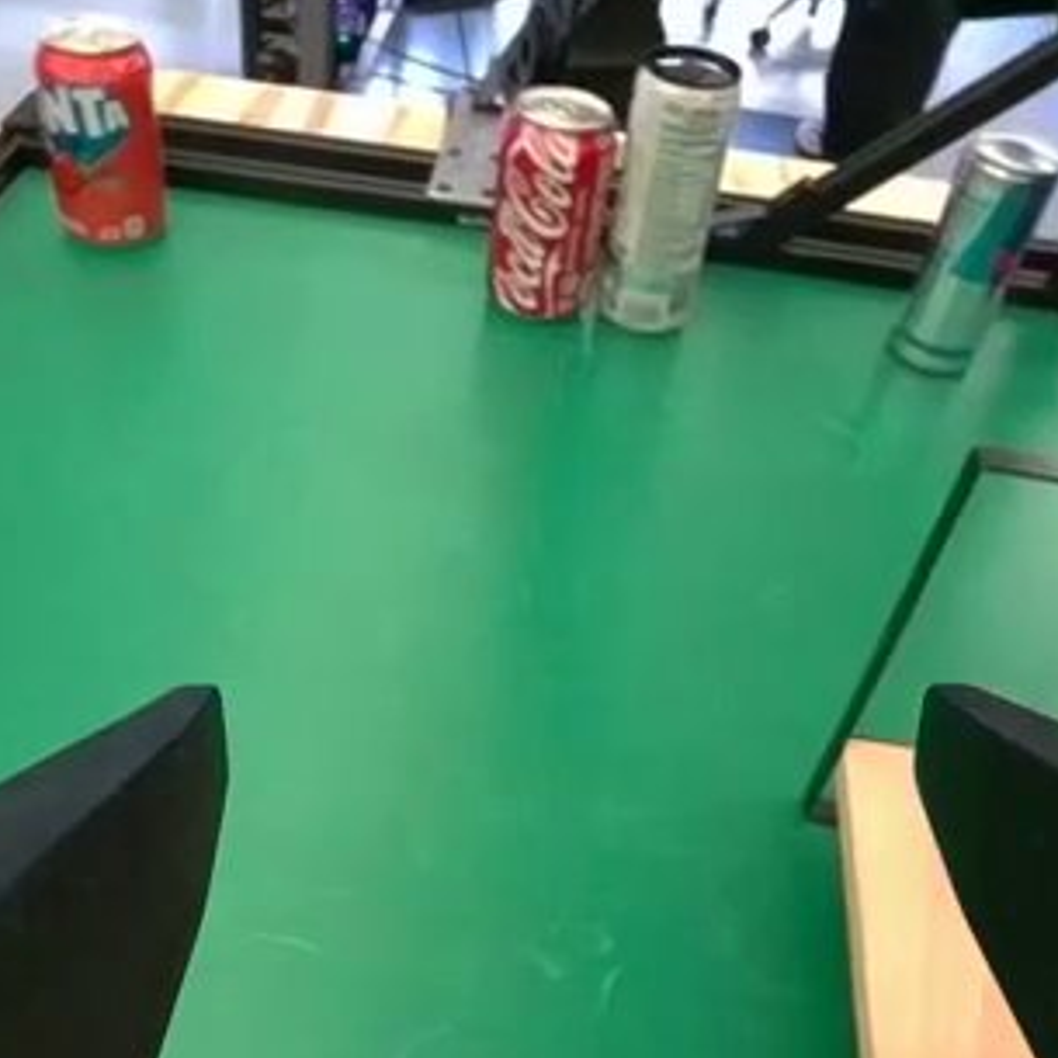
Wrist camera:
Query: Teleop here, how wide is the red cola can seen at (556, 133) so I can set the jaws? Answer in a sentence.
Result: The span of the red cola can seen at (556, 133) from edge to edge is 2.4 in.
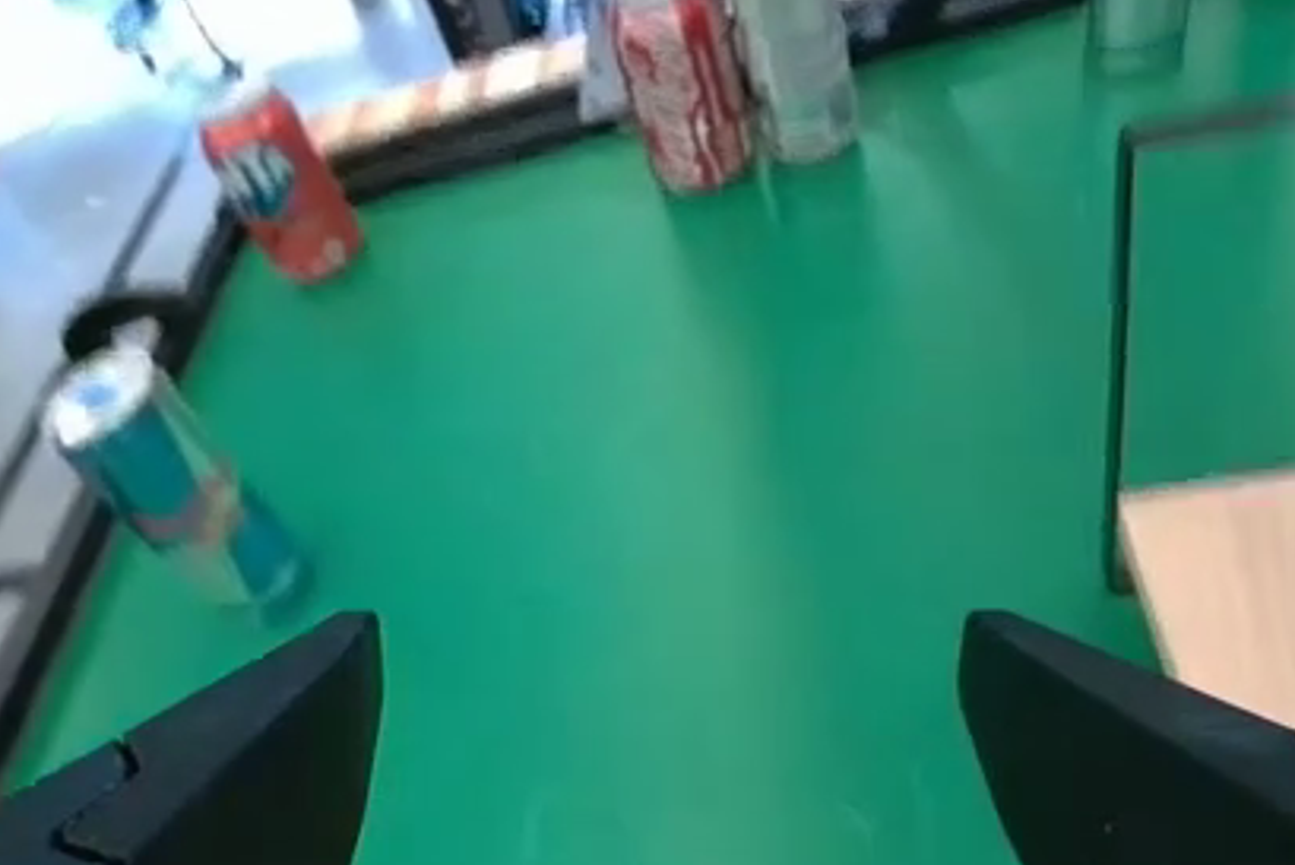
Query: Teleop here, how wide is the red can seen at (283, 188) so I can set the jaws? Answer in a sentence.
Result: The span of the red can seen at (283, 188) from edge to edge is 2.7 in.
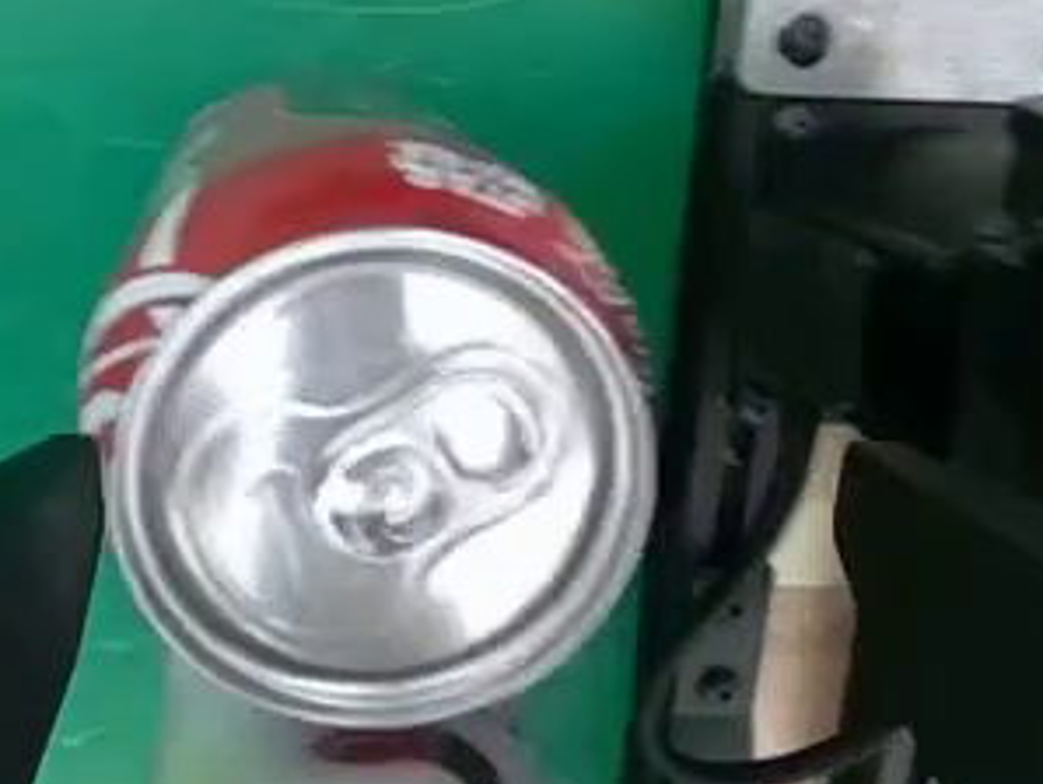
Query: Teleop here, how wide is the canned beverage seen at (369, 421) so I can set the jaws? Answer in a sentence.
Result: The span of the canned beverage seen at (369, 421) from edge to edge is 2.4 in.
